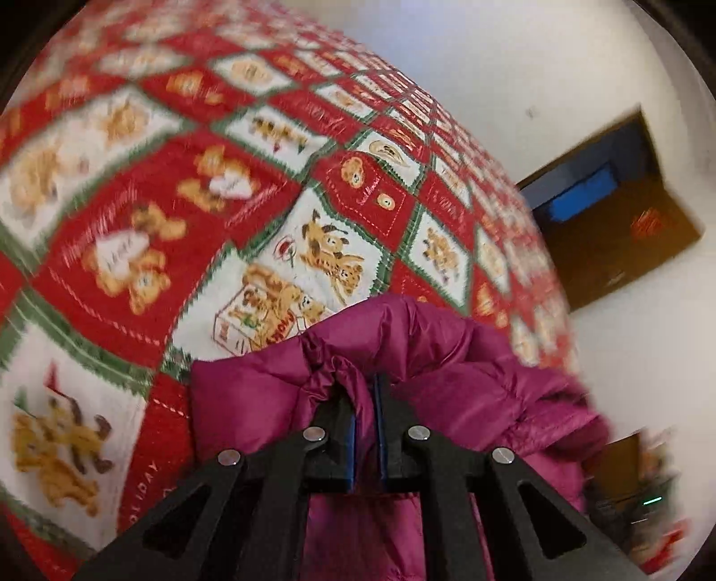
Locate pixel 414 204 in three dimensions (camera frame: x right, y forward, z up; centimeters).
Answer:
(5.6, 27.2, 11.0)

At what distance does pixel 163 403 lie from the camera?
3.26 inches

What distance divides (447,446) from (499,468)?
1.7 cm

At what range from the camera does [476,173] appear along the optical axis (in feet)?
1.88

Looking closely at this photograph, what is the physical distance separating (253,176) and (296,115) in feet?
0.39

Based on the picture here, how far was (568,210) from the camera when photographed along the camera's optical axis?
109.97 inches

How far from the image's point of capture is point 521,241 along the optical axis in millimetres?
563

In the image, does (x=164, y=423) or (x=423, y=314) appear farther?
(x=423, y=314)

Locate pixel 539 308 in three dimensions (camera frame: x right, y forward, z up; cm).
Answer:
(34.1, 44.8, 0.1)

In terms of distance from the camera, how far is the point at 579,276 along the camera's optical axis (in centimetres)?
185.4

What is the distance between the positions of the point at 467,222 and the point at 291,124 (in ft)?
0.85

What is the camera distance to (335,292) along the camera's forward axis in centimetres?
15.9

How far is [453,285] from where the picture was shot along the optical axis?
25.2cm

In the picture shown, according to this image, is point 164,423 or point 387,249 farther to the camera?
point 387,249

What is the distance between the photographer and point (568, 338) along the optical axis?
0.56 meters

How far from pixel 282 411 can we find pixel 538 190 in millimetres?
4307

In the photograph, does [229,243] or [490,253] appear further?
[490,253]

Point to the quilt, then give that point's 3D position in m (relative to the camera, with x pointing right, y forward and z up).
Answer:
[179, 201], at (-0.098, 0.118, 0.058)

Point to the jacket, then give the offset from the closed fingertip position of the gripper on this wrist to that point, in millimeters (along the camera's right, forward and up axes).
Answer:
(448, 358), offset (46, 8, 9)
